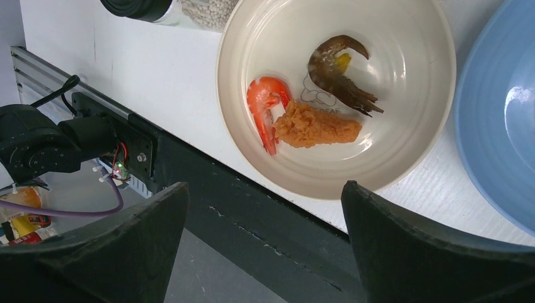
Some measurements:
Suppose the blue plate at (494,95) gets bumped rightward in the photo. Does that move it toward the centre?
No
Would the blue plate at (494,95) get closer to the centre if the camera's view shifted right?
Yes
